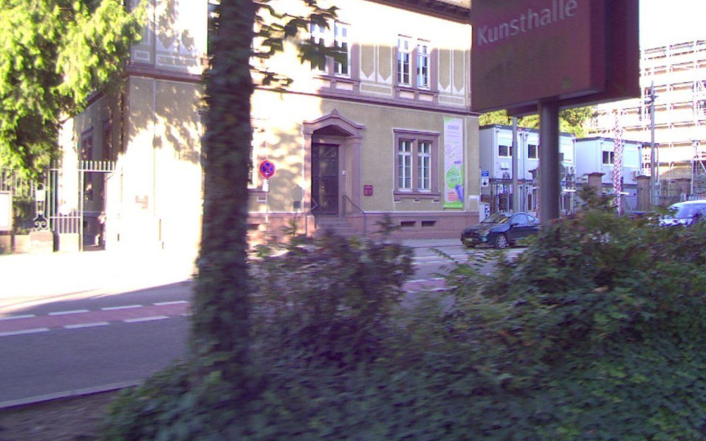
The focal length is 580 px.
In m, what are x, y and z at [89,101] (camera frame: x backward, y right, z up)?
(-23.73, -10.99, 4.77)

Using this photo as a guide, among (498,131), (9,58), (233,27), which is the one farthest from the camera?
(498,131)

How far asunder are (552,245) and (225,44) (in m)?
3.03

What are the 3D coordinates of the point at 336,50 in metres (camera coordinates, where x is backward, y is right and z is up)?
(-2.90, -0.09, 0.82)

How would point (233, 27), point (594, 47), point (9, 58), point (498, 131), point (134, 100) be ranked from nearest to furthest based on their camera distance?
1. point (233, 27)
2. point (594, 47)
3. point (9, 58)
4. point (134, 100)
5. point (498, 131)

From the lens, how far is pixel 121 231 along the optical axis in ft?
61.3

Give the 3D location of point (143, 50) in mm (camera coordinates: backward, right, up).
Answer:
(-18994, -7010, 5451)

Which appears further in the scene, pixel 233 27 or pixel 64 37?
pixel 64 37

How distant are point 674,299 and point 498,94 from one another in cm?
212

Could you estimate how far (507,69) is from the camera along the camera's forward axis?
505 cm

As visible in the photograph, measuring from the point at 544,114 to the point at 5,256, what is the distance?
598 inches

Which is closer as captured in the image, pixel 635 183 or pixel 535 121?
pixel 535 121

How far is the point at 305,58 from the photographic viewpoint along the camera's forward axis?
3.15 metres

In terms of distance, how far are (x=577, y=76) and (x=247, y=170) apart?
2.82 m

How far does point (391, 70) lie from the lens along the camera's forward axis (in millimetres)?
25223

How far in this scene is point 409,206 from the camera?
2596 cm

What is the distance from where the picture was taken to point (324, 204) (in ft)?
79.9

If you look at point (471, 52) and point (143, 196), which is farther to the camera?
point (143, 196)

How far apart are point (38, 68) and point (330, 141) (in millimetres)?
11897

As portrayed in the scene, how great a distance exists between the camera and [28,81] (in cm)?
1471

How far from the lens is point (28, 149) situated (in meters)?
17.6

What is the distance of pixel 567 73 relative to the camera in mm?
4522

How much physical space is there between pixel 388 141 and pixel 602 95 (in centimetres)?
2038
